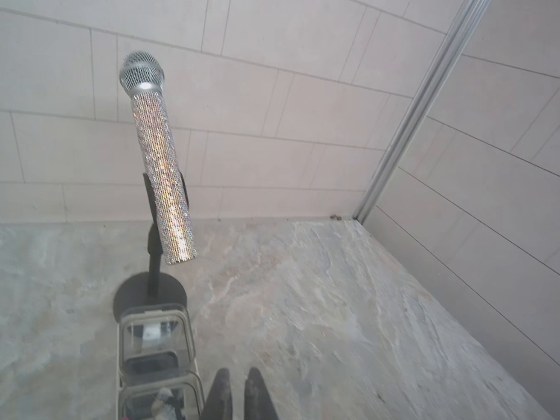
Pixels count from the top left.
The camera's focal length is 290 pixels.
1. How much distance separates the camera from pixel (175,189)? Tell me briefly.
Looks like 30.4 cm.
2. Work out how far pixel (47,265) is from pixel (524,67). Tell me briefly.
Looks like 90.8 cm.
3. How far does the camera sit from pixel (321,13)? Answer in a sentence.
It's about 53.5 cm away.
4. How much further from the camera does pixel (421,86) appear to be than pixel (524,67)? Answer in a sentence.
It's 13.2 cm deeper.
